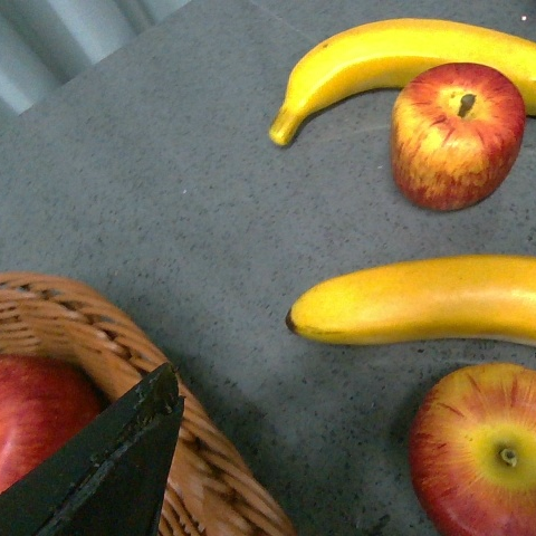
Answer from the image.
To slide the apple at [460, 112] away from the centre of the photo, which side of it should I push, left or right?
left
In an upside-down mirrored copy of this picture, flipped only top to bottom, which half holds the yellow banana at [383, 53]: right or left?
right
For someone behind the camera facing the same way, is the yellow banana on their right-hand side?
yes
